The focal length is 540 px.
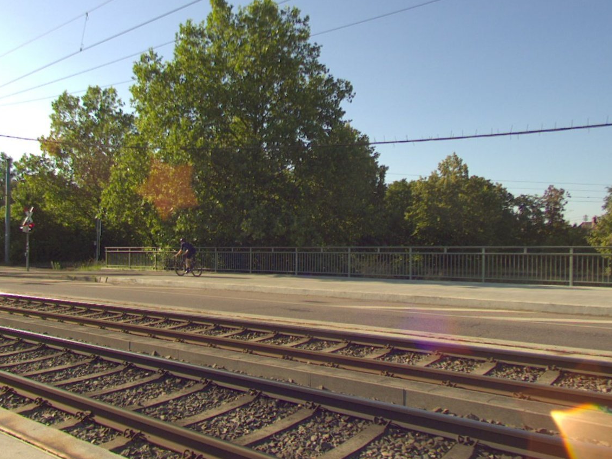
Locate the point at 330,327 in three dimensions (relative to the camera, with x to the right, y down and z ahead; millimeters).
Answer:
(488, 1966, 11350)

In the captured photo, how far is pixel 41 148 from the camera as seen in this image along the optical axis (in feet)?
138

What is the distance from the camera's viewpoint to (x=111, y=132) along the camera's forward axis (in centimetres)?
4550

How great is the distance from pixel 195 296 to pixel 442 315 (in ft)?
30.2

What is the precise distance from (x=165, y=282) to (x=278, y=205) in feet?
24.8

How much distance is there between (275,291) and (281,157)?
8.46 m

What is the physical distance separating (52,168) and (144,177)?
69.7ft

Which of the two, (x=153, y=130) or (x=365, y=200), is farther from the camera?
(x=365, y=200)

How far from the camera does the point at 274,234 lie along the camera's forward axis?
75.7ft

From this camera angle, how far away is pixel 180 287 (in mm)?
21303

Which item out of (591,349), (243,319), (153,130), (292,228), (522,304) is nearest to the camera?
(591,349)

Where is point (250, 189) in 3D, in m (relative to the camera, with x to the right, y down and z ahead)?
(-2.76, -1.92, 26.55)

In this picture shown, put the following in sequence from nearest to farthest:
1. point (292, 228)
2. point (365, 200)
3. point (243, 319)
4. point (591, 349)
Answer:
point (591, 349) → point (243, 319) → point (292, 228) → point (365, 200)

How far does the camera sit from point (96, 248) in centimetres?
4105

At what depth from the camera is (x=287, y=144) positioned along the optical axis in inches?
991

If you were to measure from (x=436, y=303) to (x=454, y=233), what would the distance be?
31574 millimetres

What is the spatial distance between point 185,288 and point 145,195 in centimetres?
716

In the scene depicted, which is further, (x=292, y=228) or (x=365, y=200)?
(x=365, y=200)

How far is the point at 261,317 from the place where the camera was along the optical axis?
12.7 meters

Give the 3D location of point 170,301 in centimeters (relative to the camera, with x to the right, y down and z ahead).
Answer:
(-439, 227, 1712)

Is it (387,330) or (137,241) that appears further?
(137,241)

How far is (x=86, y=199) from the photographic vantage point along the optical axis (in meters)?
42.1

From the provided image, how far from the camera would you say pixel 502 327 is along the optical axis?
11.7 metres
